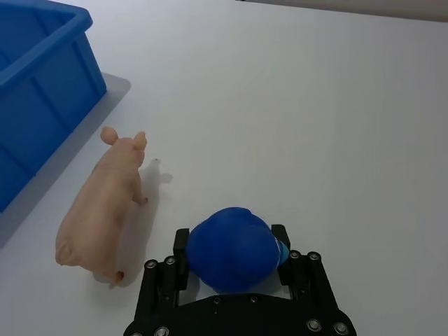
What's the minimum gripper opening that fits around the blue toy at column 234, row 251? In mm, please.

45 mm.

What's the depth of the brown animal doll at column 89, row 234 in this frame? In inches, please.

5.3 in.

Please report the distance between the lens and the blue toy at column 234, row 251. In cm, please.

13.4 cm.

